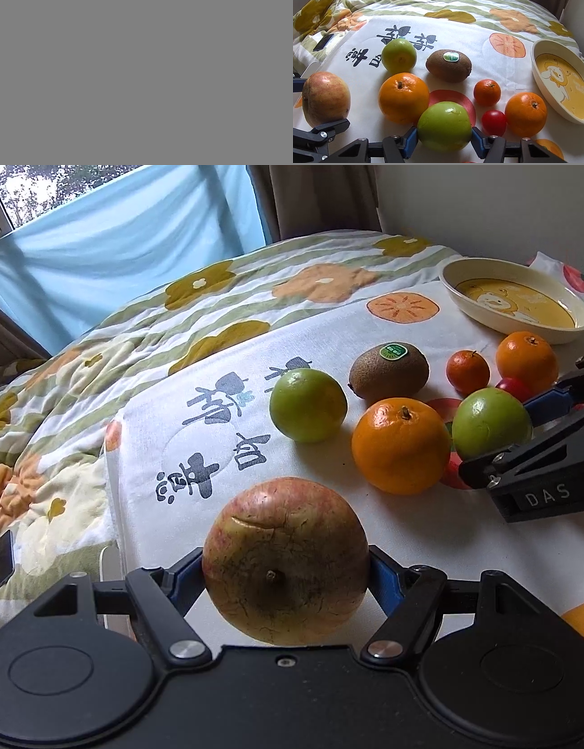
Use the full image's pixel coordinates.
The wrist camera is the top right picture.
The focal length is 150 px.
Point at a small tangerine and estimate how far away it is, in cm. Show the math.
Pixel: (487, 92)
Opposite edges: (487, 78), (487, 106)
Size in the image = 106 - 78 = 28 px
Real size ~ 3.6 cm
Depth = focal length * real size / size in the image = 150 * 3.6 / 28 = 19.3 cm
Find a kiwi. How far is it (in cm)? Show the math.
Pixel: (448, 68)
Opposite edges: (426, 60), (471, 71)
Size in the image = sqrt((471 - 426)**2 + (71 - 60)**2) = 46 px
Real size ~ 6.4 cm
Depth = focal length * real size / size in the image = 150 * 6.4 / 46 = 20.9 cm
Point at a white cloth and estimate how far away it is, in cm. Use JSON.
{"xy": [461, 31], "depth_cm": 29.3}
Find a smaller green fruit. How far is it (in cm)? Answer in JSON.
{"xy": [399, 55], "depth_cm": 19.4}
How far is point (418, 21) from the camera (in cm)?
31.0
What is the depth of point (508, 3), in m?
0.80
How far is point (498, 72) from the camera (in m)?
0.23
